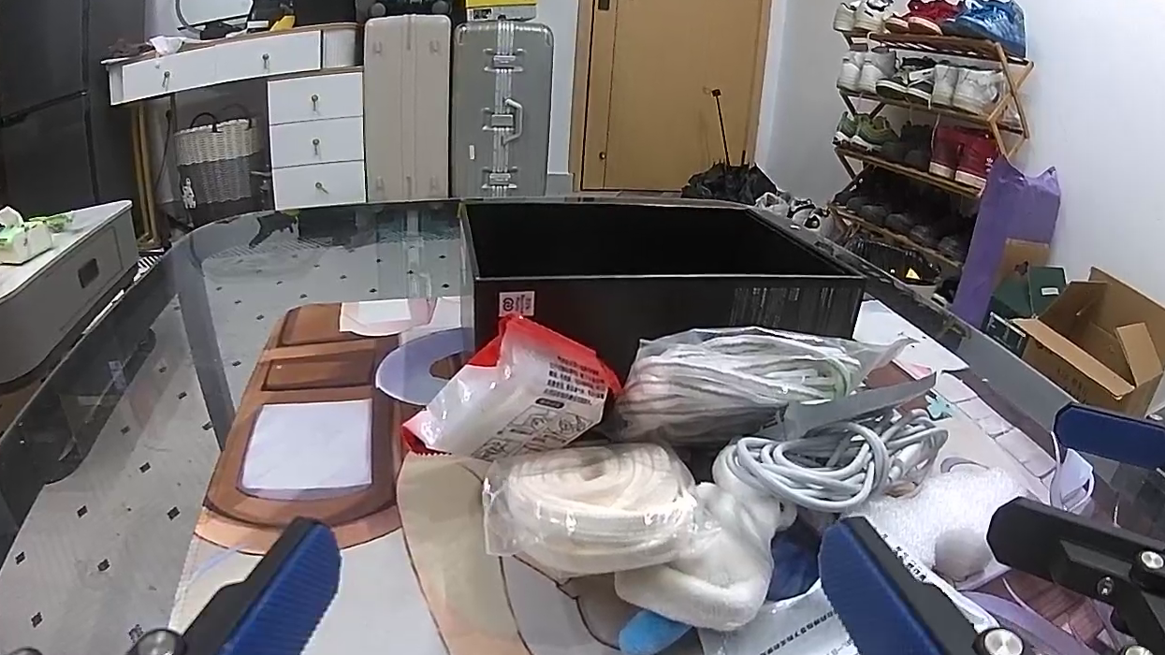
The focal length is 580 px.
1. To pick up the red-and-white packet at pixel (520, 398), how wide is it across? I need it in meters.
0.053 m
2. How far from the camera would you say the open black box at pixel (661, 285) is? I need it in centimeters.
22.2 cm
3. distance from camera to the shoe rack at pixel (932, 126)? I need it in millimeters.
1502 mm
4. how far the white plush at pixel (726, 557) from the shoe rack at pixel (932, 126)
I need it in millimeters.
1911 mm
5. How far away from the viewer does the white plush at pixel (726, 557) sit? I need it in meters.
0.147 m
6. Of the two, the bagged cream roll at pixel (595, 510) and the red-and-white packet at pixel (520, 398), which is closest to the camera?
the bagged cream roll
